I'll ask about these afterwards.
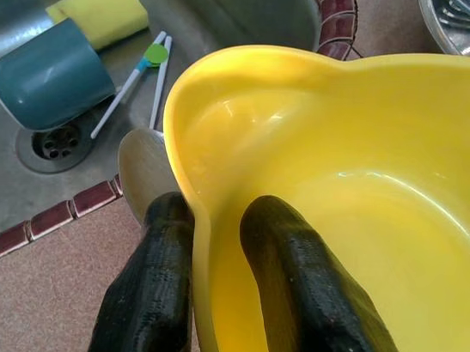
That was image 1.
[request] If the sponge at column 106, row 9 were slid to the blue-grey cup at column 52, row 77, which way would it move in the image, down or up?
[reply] down
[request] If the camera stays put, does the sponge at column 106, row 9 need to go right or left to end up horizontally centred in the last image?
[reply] right
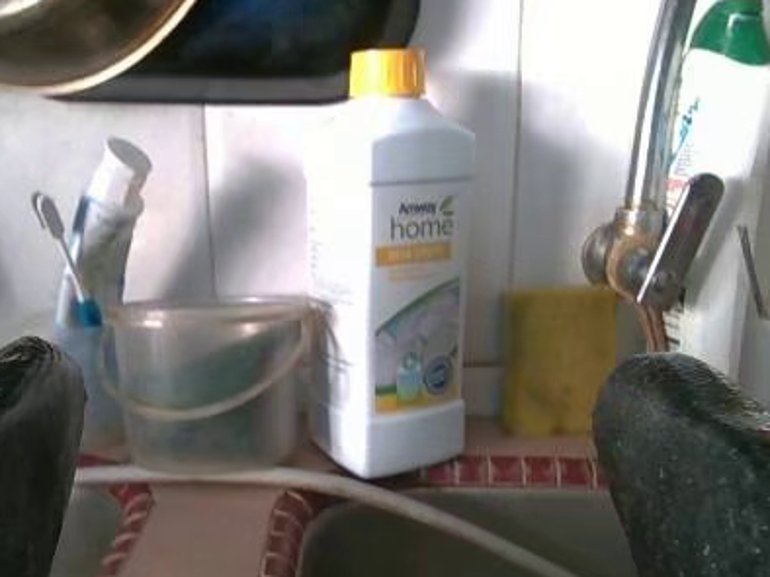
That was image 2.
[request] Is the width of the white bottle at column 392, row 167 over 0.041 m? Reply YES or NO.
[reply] YES
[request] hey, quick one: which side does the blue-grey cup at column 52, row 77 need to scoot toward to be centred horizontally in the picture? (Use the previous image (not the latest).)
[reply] right
